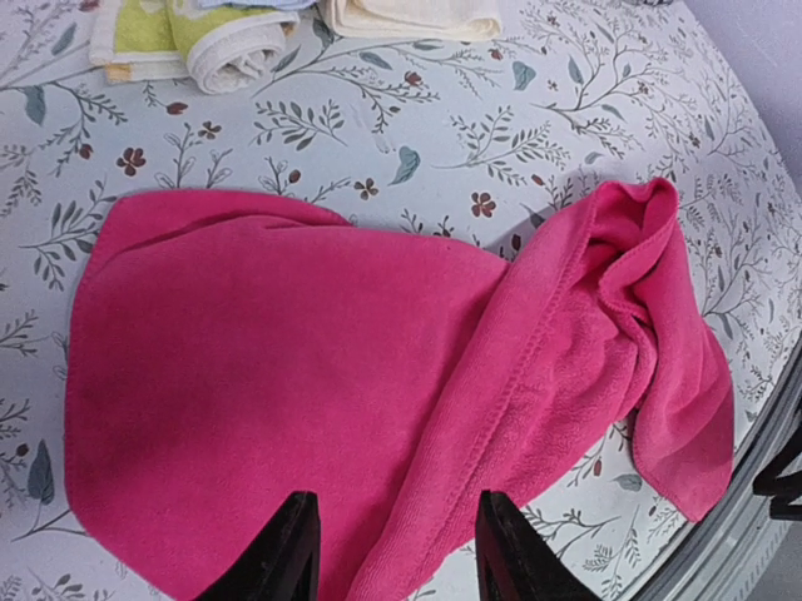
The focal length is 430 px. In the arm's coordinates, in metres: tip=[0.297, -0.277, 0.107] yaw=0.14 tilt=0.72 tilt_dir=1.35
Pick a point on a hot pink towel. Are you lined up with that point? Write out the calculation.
Hot pink towel: pixel (268, 349)
Going straight down, the gripper lands at: (334, 451)
Error right in the picture ≈ -0.032 m
Error up in the picture ≈ 0.047 m
Picture right, in the arm's axes = (cos(yaw), sin(yaw)) = (cos(0.14), sin(0.14)) = (0.990, 0.140)
Picture up, in the arm's axes = (-sin(yaw), cos(yaw)) = (-0.140, 0.990)
Move = error right · picture right + error up · picture up = -0.032 · (0.990, 0.140) + 0.047 · (-0.140, 0.990) = (-0.038, 0.042) m
Target = tip + move = (0.297, -0.277) + (-0.038, 0.042) = (0.259, -0.235) m
Distance to move = √((-0.038)² + 0.042²) = 0.057 m
Lined up (within 0.02 m)? 0.057 ≥ 0.02, so no
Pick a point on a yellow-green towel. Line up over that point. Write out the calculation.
Yellow-green towel: pixel (223, 46)
Going straight down, the gripper lands at: (334, 451)
Error right in the picture ≈ -0.069 m
Error up in the picture ≈ 0.186 m
Picture right, in the arm's axes = (cos(yaw), sin(yaw)) = (cos(0.14), sin(0.14)) = (0.990, 0.140)
Picture up, in the arm's axes = (-sin(yaw), cos(yaw)) = (-0.140, 0.990)
Move = error right · picture right + error up · picture up = -0.069 · (0.990, 0.140) + 0.186 · (-0.140, 0.990) = (-0.094, 0.174) m
Target = tip + move = (0.297, -0.277) + (-0.094, 0.174) = (0.203, -0.103) m
Distance to move = √((-0.094)² + 0.174²) = 0.198 m
Lined up already (within 0.02 m)? 0.198 ≥ 0.02, so no
